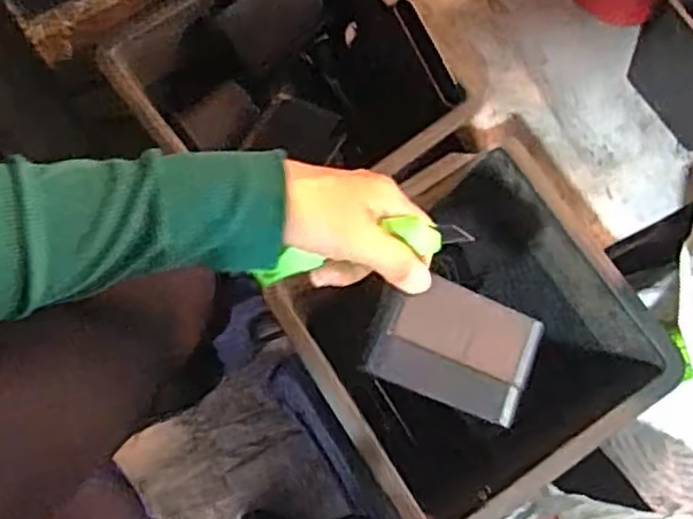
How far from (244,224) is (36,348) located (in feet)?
0.695

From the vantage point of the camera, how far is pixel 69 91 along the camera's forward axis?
848 mm

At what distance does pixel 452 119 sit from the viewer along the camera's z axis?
62.8cm

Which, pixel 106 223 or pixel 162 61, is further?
pixel 162 61

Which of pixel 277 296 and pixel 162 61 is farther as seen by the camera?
pixel 162 61

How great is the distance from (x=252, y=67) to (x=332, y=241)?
0.357m

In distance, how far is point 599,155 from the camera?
69.5cm

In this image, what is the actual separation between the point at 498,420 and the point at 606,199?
31.5cm

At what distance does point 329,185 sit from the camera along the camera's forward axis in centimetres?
40.1

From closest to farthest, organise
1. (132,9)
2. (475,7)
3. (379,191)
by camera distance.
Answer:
(379,191), (132,9), (475,7)

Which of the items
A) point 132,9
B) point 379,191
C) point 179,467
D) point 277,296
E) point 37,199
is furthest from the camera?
point 179,467

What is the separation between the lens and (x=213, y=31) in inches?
26.52

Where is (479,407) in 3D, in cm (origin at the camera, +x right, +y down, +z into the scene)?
(8.2, 9.1, 44.3)

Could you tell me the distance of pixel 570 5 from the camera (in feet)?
2.396

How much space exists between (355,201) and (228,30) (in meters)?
0.350

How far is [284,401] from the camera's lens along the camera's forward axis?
1.029 meters

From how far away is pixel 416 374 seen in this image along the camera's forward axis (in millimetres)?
437

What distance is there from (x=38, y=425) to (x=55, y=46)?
35.9 cm

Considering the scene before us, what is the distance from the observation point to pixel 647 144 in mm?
688

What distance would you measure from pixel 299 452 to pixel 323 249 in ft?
2.185

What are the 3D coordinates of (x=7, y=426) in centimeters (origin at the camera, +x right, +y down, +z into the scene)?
(-23.4, 11.5, 49.3)

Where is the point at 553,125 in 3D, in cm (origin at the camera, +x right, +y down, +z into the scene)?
(20.0, -13.0, 68.8)

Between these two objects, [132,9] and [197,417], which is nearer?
[132,9]
